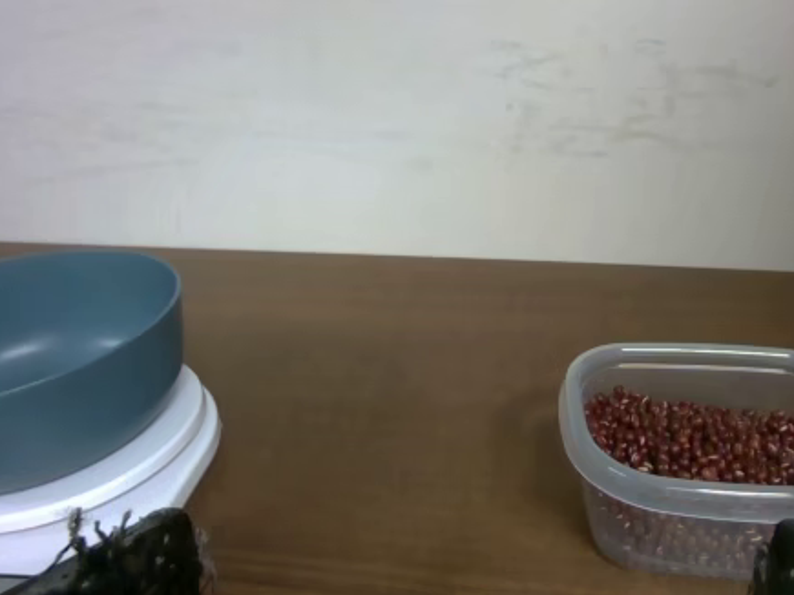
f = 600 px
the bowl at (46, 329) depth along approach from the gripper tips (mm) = 256
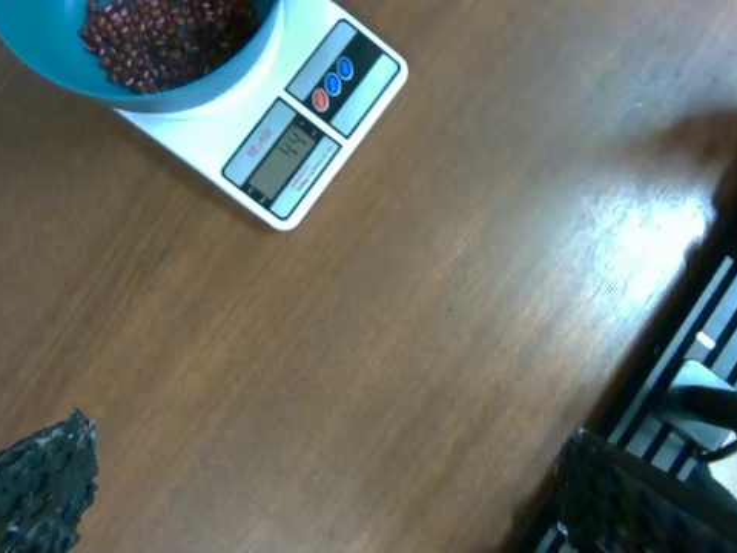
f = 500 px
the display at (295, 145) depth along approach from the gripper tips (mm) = 280
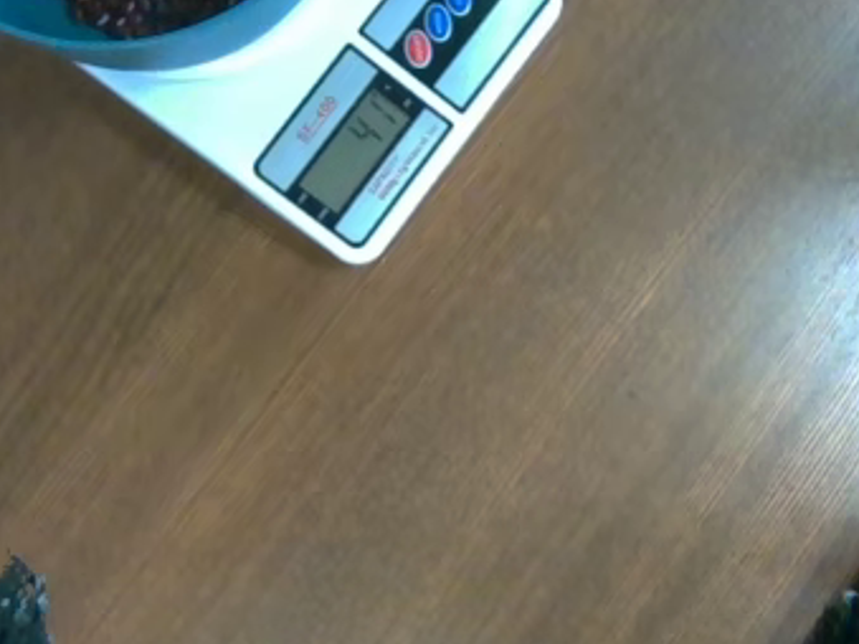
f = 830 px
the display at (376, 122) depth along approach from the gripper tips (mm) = 280
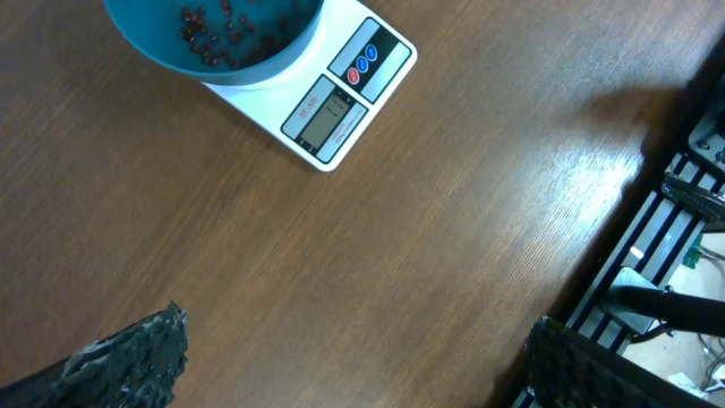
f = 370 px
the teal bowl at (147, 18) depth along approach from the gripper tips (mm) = 260
